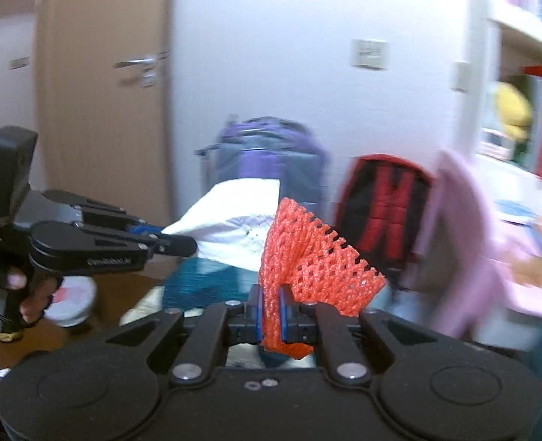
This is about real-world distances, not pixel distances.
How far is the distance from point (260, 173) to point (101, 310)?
1013 millimetres

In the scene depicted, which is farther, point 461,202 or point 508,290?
point 461,202

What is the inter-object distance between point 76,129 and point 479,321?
1.427m

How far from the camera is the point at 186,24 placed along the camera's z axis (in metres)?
0.787

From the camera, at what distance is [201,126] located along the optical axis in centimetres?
95.3

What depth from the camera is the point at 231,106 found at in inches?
34.60

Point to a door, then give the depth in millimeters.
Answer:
(103, 112), 905 millimeters

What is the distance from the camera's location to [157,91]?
846 millimetres

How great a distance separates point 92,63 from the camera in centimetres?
82.6

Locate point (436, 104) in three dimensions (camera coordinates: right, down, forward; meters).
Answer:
(0.461, -0.325, 0.637)

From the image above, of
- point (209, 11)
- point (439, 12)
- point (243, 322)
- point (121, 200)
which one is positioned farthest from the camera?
point (121, 200)

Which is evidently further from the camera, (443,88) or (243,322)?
(443,88)

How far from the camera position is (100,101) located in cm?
88.8

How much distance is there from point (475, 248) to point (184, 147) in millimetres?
987

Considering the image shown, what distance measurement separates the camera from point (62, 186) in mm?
1113

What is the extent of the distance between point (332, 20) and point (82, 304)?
4.295ft

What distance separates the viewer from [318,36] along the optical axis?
0.680m

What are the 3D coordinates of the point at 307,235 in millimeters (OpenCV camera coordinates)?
(20, 8, 152)

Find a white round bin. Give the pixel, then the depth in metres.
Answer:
(71, 300), 0.895 metres

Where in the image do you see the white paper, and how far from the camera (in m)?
(234, 233), 0.220 m
